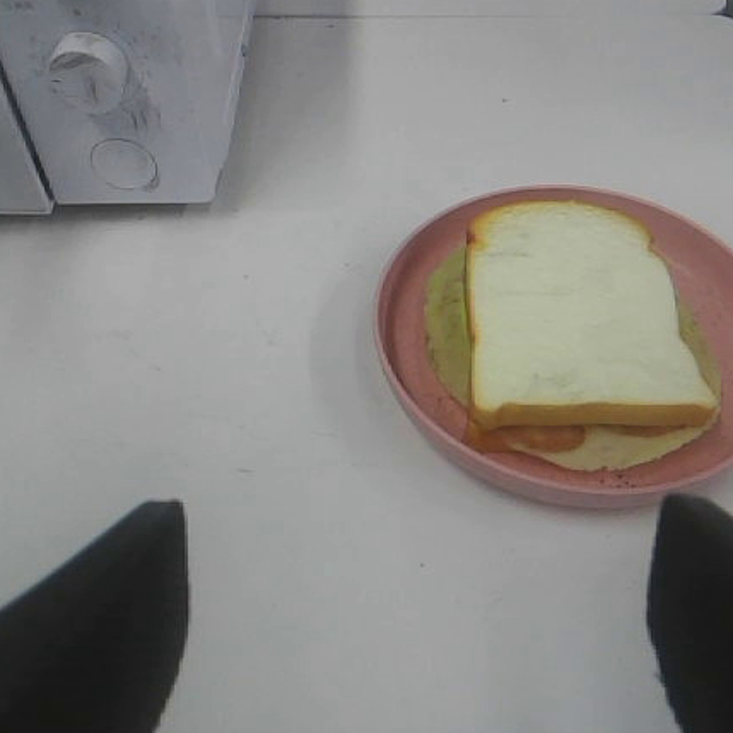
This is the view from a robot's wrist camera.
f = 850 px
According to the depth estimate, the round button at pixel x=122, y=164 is 48.6 cm from the camera.
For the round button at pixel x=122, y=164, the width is 3.6 cm.
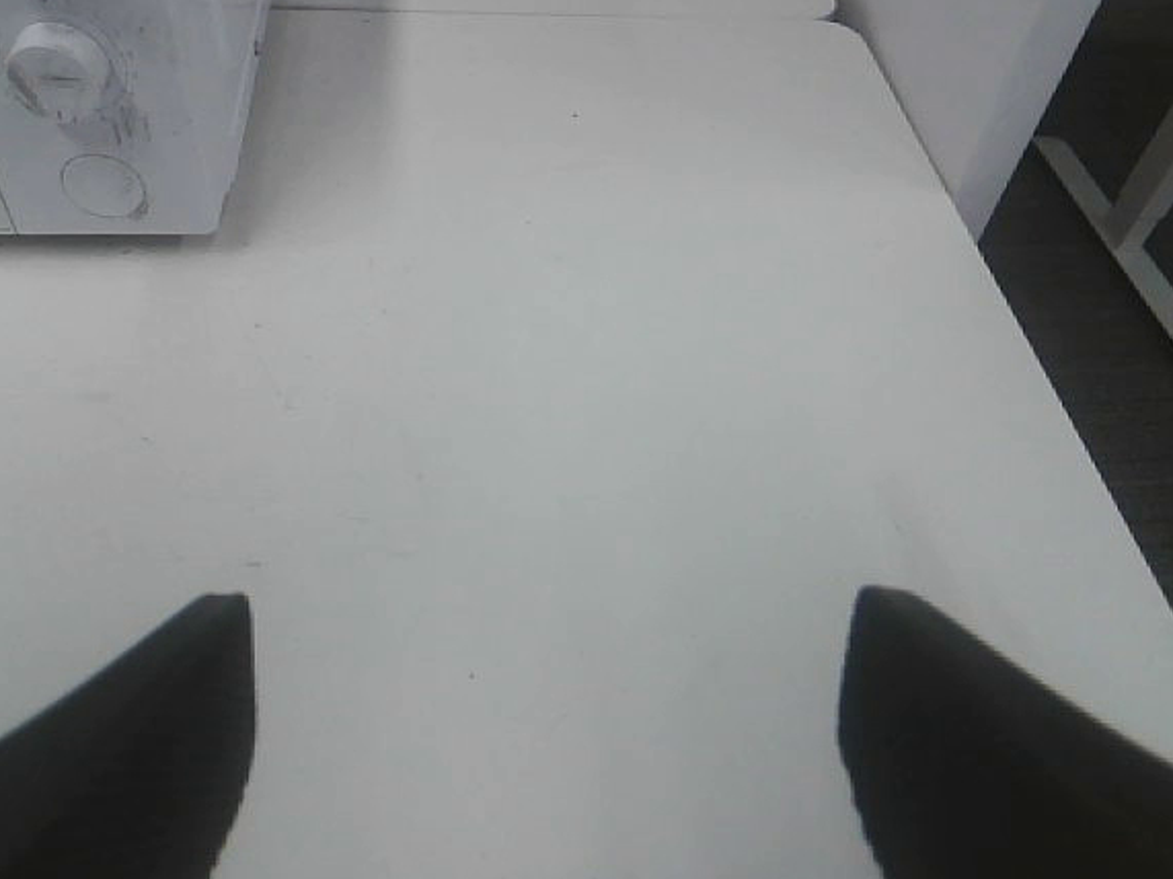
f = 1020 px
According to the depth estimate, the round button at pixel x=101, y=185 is 47.3 cm from the camera.
